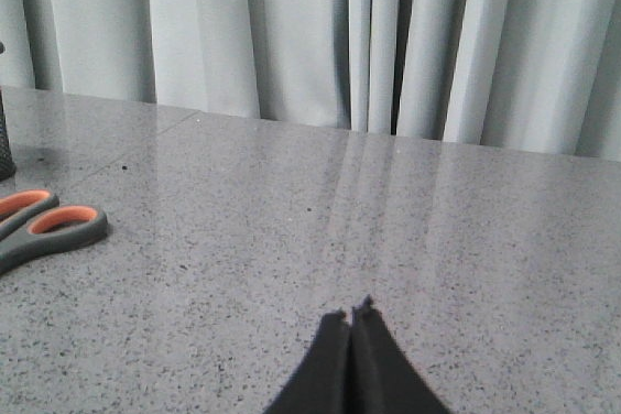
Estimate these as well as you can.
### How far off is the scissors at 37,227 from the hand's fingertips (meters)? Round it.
Close to 0.29 m.

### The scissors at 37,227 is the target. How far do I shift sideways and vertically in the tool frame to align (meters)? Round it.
Go 0.19 m left and 0.06 m down.

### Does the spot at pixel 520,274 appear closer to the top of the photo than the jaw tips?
Yes.

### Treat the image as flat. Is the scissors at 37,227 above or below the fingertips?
In the image, the scissors at 37,227 is above the fingertips.

